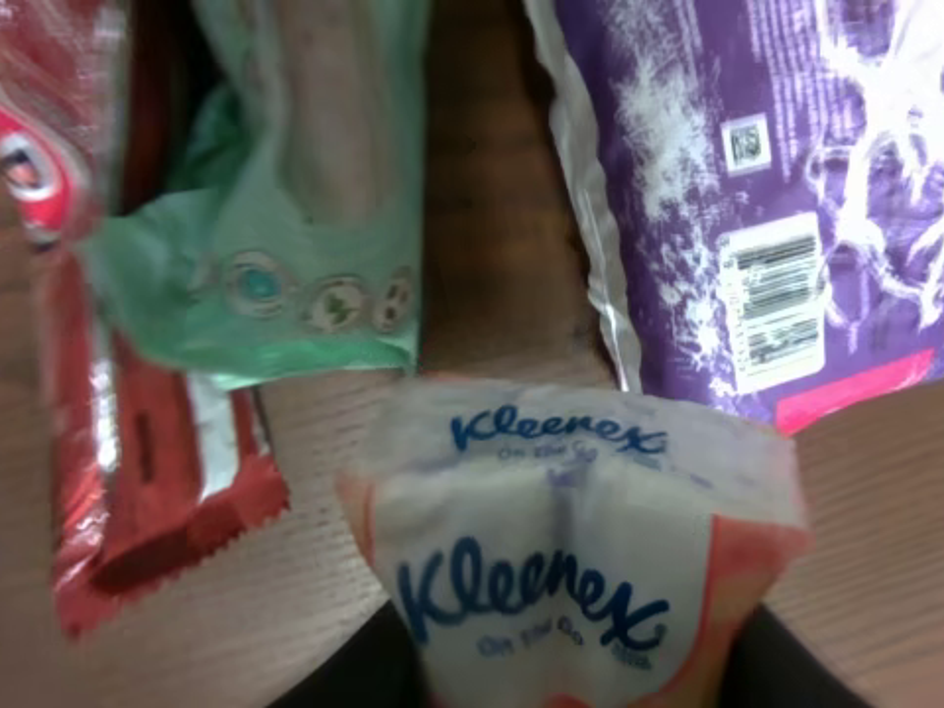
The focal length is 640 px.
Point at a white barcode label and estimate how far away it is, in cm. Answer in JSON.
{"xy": [771, 252], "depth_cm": 11.6}
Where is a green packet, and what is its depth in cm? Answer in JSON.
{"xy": [256, 272], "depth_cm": 11.2}
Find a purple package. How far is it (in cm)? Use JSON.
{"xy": [868, 170], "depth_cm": 11.2}
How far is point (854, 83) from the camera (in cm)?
10.7
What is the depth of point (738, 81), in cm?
10.7
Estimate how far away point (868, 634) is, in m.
0.226
